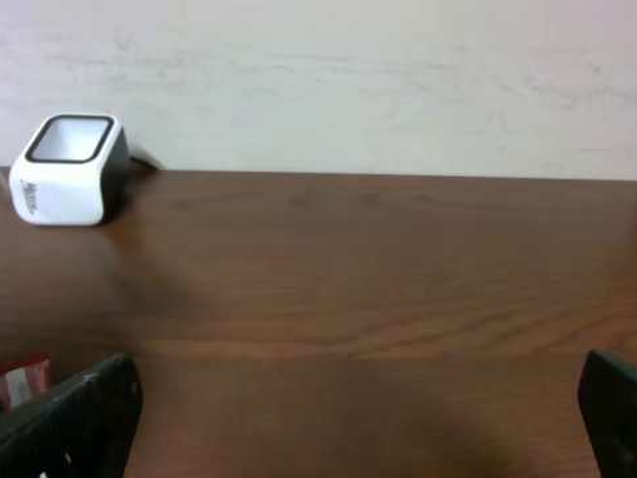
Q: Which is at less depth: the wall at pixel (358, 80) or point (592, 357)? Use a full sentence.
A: In the depth comparison of the wall at pixel (358, 80) and point (592, 357), the closer one is point (592, 357).
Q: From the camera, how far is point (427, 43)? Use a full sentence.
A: Point (427, 43) appears at a camera distance of 0.505 metres.
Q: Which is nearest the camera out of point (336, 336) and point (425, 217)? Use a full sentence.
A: Of point (336, 336) and point (425, 217), the shallower in depth is point (336, 336).
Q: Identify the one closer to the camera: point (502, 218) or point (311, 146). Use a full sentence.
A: Between point (502, 218) and point (311, 146), the one that comes first in depth is point (502, 218).
